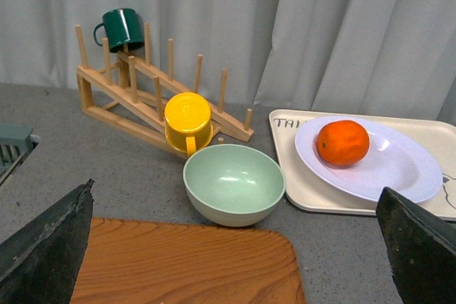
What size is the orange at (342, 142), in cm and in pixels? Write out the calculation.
True size ≈ 7.9 cm
Edges: (317, 142), (369, 142)
Size in pixels = 369 - 317 = 52 px
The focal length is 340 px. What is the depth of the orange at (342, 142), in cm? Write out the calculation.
Depth = focal length × true size / size in pixels = 340 × 7.9 / 52 = 51.7 cm
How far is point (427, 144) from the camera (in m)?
0.665
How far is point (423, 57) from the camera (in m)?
0.661
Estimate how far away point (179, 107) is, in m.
0.503
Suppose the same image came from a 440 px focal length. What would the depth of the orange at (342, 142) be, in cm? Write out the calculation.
Depth = focal length × true size / size in pixels = 440 × 7.9 / 52 = 66.8 cm
